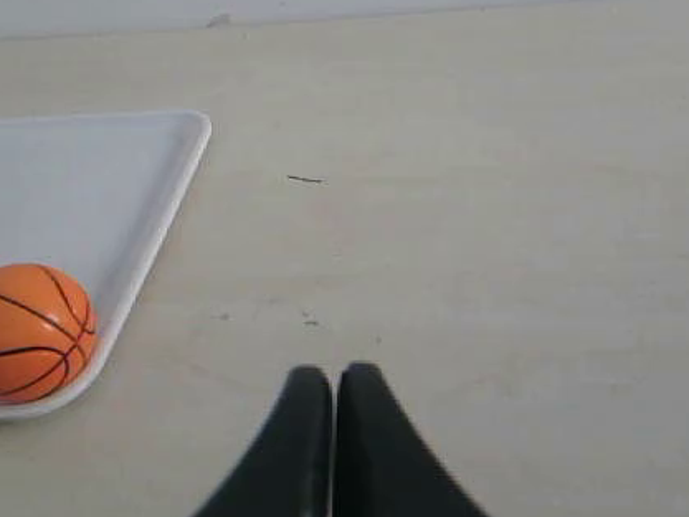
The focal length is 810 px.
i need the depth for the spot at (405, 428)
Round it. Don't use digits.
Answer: Ten centimetres
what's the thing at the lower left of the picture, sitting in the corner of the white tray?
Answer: It's a small orange ball with black lines, like a toy basketball.
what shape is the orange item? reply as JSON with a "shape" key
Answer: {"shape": "sphere"}
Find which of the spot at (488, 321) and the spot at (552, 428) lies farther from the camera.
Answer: The spot at (488, 321)
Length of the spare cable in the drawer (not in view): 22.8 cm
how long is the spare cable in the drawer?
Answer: The spare cable is 22.8 cm long.
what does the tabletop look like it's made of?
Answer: light wood or wood-look laminate
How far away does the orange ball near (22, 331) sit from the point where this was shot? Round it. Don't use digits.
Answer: Thirty-four centimetres
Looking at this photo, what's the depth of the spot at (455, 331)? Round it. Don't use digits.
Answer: Thirty-eight centimetres
